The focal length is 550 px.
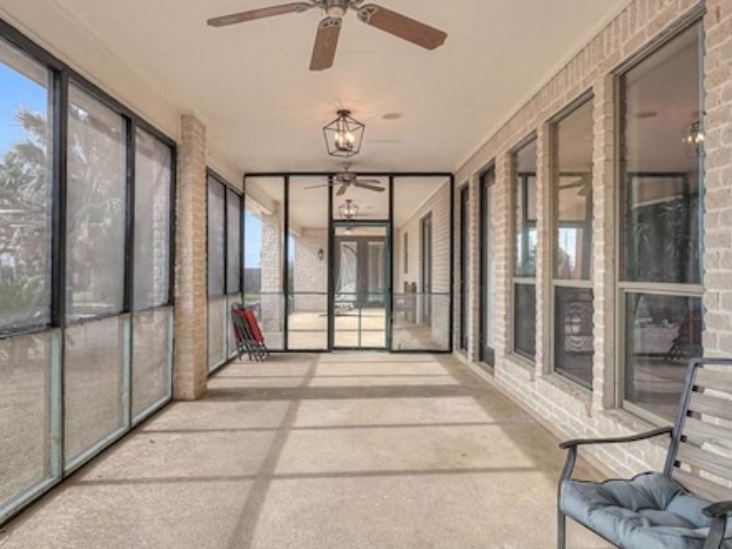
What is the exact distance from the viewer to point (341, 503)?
288cm

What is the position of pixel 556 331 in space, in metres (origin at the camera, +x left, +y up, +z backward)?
(-1.54, -0.47, -4.49)

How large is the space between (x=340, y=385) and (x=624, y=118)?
3.70 metres

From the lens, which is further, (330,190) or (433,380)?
(330,190)

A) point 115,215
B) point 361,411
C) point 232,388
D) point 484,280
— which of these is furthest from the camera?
point 484,280

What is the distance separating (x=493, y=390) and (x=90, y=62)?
4518 millimetres

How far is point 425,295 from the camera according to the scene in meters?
8.41

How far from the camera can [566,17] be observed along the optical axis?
333cm

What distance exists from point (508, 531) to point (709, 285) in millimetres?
1432

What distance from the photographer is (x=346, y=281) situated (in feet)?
30.8

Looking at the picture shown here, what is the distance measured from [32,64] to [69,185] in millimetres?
682

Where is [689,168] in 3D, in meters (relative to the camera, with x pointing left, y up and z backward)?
(-1.62, 0.53, -2.81)

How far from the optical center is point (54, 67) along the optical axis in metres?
3.08

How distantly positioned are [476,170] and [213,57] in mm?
3783

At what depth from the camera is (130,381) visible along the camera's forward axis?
408 cm

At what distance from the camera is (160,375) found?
4777 mm

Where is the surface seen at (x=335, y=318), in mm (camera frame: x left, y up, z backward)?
(483, -681, -8429)

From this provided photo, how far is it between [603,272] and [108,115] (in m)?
3.47

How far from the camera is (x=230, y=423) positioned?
4.36 m

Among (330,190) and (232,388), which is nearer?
(232,388)

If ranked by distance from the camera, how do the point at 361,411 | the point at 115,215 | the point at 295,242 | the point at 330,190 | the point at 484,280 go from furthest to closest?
the point at 295,242 → the point at 330,190 → the point at 484,280 → the point at 361,411 → the point at 115,215

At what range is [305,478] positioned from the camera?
322 centimetres

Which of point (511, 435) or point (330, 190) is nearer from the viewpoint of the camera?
point (511, 435)
